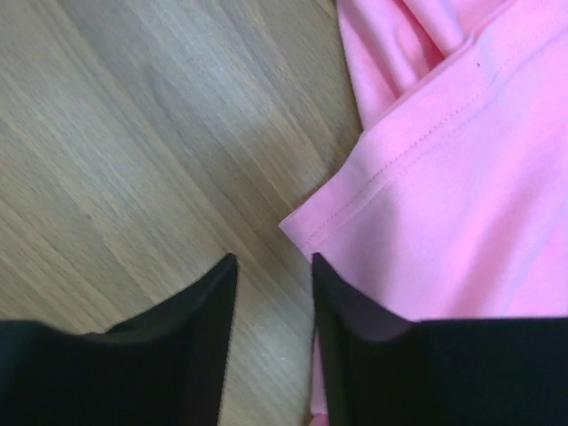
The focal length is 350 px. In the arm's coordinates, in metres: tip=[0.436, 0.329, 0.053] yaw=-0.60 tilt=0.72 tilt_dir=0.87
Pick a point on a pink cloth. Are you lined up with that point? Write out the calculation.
Pink cloth: at (440, 217)
Where the gripper would land if lowered straight down: (270, 244)
Error right in the picture ≈ 0.074 m
Error up in the picture ≈ 0.016 m
Picture right, in the arm's axes = (cos(yaw), sin(yaw)) = (cos(-0.60), sin(-0.60)) = (0.825, -0.565)
Picture up, in the arm's axes = (-sin(yaw), cos(yaw)) = (0.565, 0.825)
Move = error right × picture right + error up × picture up = 0.074 × (0.825, -0.565) + 0.016 × (0.565, 0.825) = (0.070, -0.029) m
Target = tip + move = (0.436, 0.329) + (0.070, -0.029) = (0.506, 0.300) m
Distance to move = √(0.070² + (-0.029)²) = 0.076 m
Lined up (within 0.02 m)? 0.076 ≥ 0.02, so no
